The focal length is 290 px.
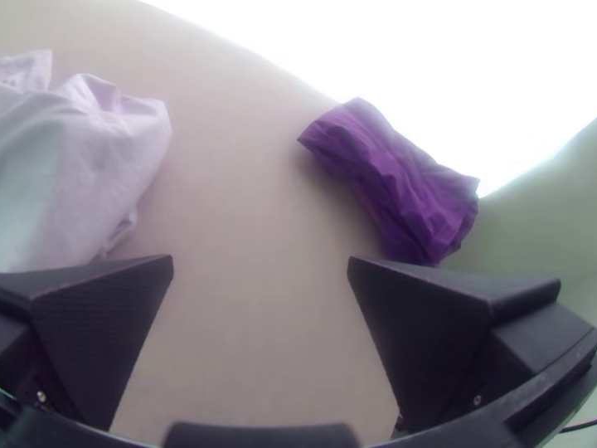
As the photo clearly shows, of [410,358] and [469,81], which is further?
[469,81]

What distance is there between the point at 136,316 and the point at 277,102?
0.415m

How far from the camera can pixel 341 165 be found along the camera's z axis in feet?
1.245

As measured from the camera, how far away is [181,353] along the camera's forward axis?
244 mm

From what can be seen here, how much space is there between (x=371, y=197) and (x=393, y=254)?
8.7cm

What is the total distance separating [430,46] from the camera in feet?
1.687

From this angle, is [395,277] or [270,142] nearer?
[395,277]

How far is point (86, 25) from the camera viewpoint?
0.302 m

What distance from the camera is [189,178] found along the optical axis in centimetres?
31.2

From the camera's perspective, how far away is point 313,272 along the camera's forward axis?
1.136 ft

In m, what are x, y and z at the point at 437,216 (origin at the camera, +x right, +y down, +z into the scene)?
(0.187, -0.005, 0.351)

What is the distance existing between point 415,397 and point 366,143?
0.343m

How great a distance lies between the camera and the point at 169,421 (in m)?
0.211

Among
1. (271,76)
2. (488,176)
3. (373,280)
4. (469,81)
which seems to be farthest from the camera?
(488,176)

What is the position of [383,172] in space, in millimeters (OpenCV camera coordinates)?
(111, -65, 355)

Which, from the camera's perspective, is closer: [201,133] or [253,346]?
[253,346]

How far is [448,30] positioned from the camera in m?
0.465

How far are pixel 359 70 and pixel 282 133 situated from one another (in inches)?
15.41

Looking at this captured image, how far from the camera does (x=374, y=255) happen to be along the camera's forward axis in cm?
40.2

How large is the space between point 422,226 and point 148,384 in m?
0.359

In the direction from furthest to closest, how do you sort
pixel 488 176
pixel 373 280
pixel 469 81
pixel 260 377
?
pixel 488 176 → pixel 469 81 → pixel 260 377 → pixel 373 280

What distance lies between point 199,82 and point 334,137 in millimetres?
217

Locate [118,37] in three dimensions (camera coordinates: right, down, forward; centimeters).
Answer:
(-29.4, -30.5, 32.6)
